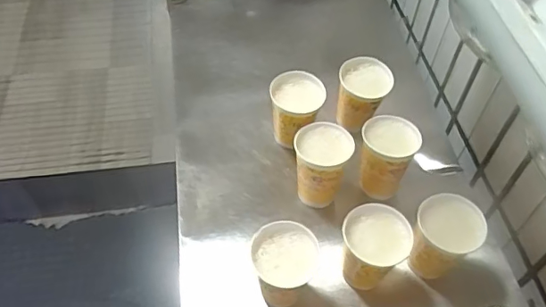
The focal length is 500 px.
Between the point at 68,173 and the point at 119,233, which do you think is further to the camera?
the point at 119,233

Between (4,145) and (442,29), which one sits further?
(4,145)

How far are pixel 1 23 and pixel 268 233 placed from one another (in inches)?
61.65

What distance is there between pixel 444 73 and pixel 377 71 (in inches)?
9.38

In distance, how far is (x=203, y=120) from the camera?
2.572ft

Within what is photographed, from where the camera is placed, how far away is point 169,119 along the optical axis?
58.14 inches

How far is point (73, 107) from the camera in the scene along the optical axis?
151.3 centimetres

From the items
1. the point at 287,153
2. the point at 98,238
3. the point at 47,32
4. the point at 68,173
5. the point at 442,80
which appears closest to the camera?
the point at 287,153

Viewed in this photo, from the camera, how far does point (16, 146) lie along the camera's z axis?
4.570 ft

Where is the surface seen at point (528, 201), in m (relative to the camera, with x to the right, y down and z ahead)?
(0.358, 0.067, 0.696)

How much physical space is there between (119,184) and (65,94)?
382 millimetres

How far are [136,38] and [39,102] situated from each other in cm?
38.5

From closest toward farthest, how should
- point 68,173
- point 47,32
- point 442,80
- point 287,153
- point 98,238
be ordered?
point 287,153 < point 442,80 < point 68,173 < point 98,238 < point 47,32

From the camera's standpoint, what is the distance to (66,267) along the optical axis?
142.0cm

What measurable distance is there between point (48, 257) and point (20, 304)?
14.3 centimetres

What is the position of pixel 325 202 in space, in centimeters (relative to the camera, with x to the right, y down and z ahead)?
(7.3, 6.8, 69.2)

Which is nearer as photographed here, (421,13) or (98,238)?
(421,13)

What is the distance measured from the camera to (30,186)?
4.401 feet

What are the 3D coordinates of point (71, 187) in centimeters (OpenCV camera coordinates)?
(-55.3, 9.4, 136.6)

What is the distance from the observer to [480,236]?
0.560 metres

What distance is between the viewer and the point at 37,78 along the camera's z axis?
1.567 m

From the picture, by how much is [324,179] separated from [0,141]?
1129 millimetres

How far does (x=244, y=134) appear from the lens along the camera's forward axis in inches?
30.67
